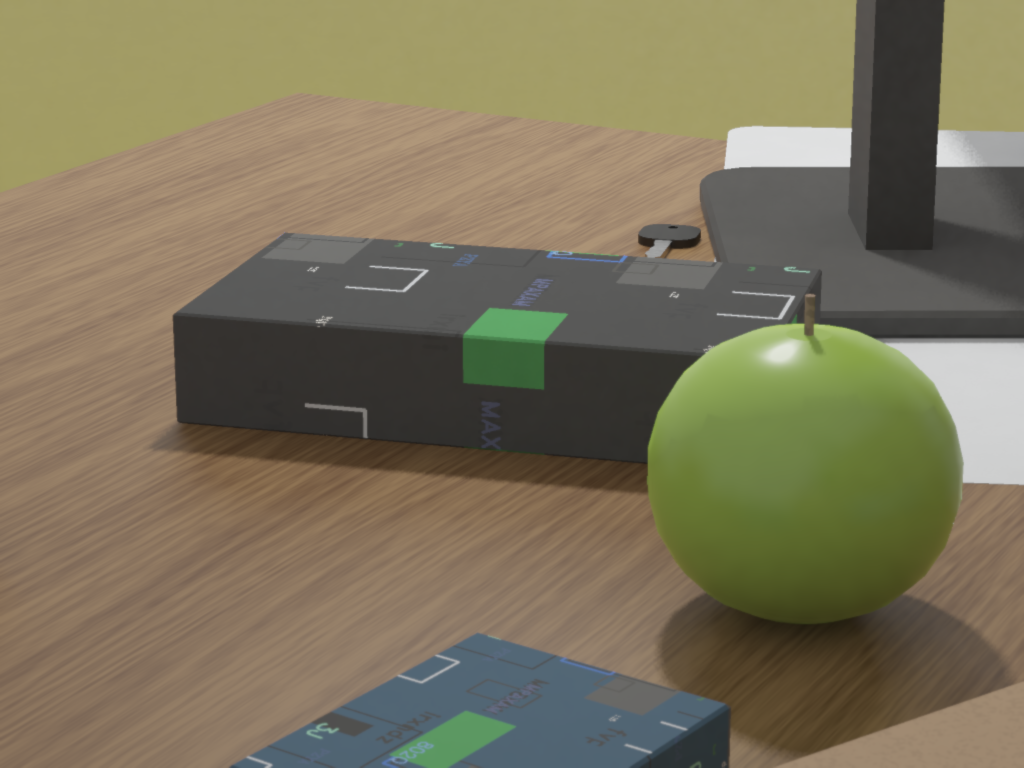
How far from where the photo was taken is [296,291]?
0.85 metres

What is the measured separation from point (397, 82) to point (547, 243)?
341.7cm

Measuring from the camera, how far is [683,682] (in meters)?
0.65

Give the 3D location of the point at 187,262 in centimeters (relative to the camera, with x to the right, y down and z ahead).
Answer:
(-12.4, -4.6, 102.0)

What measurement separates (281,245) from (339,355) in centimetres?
9.8

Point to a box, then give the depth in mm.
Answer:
(464, 342), 804 mm

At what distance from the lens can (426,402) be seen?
0.81 m

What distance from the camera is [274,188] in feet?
3.72

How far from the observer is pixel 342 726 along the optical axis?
557 mm

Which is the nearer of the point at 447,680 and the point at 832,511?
the point at 447,680

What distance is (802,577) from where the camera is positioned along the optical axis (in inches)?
25.73

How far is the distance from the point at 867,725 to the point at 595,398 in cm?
19.6

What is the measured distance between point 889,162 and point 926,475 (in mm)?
350

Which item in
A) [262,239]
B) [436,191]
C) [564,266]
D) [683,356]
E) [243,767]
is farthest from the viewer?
[436,191]

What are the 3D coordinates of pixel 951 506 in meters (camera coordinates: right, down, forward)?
(0.110, 0.031, 0.667)

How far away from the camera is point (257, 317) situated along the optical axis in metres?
0.82

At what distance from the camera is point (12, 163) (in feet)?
12.71

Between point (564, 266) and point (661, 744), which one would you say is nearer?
point (661, 744)
